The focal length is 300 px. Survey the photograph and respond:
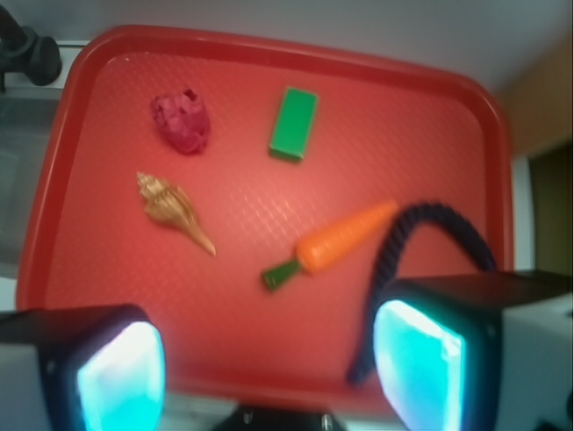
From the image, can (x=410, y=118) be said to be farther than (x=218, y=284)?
Yes

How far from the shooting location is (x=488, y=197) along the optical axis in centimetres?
26.0

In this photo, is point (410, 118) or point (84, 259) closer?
point (84, 259)

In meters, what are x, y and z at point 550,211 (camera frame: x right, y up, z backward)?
(0.257, 0.008, -0.250)

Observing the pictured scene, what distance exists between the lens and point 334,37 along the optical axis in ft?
0.835

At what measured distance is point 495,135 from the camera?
0.861 ft

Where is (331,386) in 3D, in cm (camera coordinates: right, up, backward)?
(4.6, -13.1, -22.8)

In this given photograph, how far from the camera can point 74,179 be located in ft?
0.804

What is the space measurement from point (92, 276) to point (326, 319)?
0.192 metres

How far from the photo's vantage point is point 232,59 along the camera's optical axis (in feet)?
0.877

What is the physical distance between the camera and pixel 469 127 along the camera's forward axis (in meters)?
0.271

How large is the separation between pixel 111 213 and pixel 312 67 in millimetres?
219

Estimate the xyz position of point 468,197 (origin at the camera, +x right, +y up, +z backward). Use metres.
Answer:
(0.178, 0.021, -0.261)

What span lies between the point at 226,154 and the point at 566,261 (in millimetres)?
312

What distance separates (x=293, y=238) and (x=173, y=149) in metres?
0.128

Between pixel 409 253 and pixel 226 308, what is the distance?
16.0 cm

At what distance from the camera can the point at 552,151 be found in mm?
250

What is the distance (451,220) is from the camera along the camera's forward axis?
0.247m

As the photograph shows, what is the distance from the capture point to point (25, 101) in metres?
0.262

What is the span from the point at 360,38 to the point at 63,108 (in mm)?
265
